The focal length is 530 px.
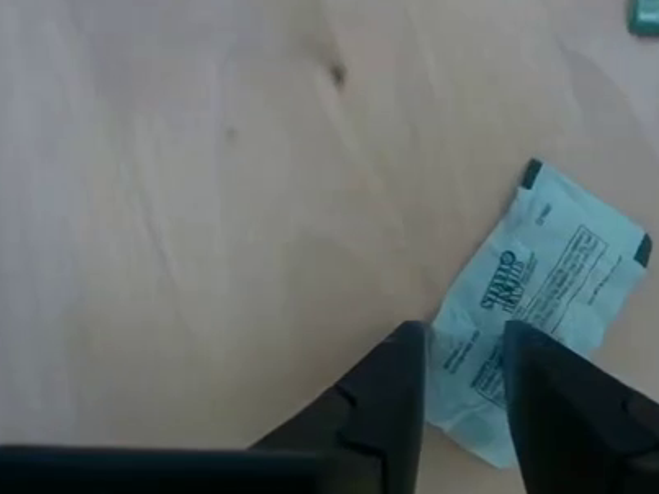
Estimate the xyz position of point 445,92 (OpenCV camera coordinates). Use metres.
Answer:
(0.025, -0.033, 0.112)

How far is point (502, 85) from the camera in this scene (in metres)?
0.112

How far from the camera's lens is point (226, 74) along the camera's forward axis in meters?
0.111

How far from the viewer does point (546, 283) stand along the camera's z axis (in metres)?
0.110

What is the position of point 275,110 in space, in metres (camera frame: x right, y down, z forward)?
(-0.011, -0.028, 0.111)

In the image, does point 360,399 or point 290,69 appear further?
point 290,69

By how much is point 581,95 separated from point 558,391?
7.4 cm

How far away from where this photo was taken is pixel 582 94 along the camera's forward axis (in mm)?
113

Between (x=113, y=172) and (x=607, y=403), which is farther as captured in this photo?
(x=113, y=172)

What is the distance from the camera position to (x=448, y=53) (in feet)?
0.368

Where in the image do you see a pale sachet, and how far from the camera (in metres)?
[461, 385], 0.108 metres

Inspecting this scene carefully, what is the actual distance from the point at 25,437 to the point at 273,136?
7.5 centimetres

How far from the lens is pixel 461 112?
0.366ft

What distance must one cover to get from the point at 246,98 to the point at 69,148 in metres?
0.035

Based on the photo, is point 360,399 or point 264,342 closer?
point 360,399

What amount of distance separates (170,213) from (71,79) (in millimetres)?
32

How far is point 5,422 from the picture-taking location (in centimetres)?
10.7

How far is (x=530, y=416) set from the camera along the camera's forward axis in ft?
0.263
